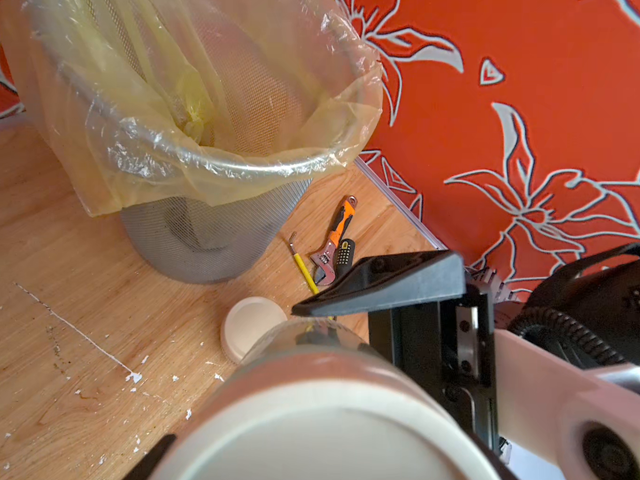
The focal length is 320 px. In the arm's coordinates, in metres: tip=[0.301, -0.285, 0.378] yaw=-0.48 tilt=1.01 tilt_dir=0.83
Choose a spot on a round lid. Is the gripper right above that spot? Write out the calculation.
Round lid: pixel (257, 313)
Where the gripper would land: (317, 449)
Error right in the image ≈ 0.034 m (measured parallel to the ground, though from here the point appears left of the landing spot)
Error up in the image ≈ 0.141 m
Image right, in the arm's axes = (cos(yaw), sin(yaw)) = (cos(-0.48), sin(-0.48)) = (0.887, -0.462)
Image up, in the arm's axes = (-sin(yaw), cos(yaw)) = (0.462, 0.887)
Move = error right × image right + error up × image up = 0.034 × (0.887, -0.462) + 0.141 × (0.462, 0.887) = (0.095, 0.109) m
Goal = tip + move = (0.301, -0.285) + (0.095, 0.109) = (0.396, -0.176) m
Distance to move = √(0.095² + 0.109²) = 0.145 m
Lined up (within 0.02 m)? 0.145 ≥ 0.02, so no
